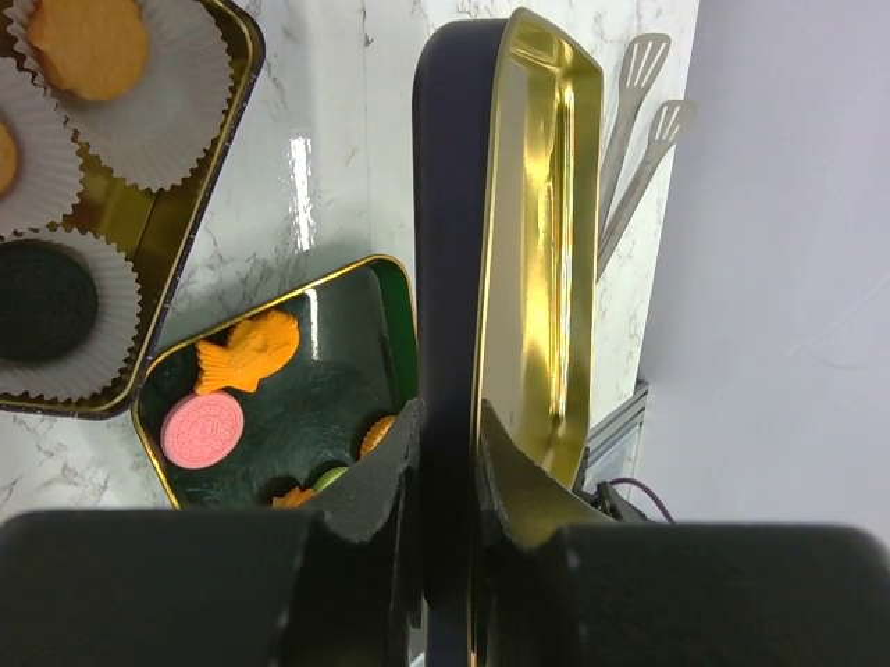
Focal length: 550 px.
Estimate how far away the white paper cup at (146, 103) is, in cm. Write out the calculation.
Physical span: about 7.1 cm
Opposite edges: (99, 156), (216, 28)
Apparent span = sqrt((216 - 99)^2 + (156 - 28)^2) = 173 px
Distance from the camera = focal length * physical span / apparent span = 550 * 7.1 / 173 = 22.6 cm
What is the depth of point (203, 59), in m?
0.226
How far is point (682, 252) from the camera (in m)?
0.774
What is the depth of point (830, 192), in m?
0.644
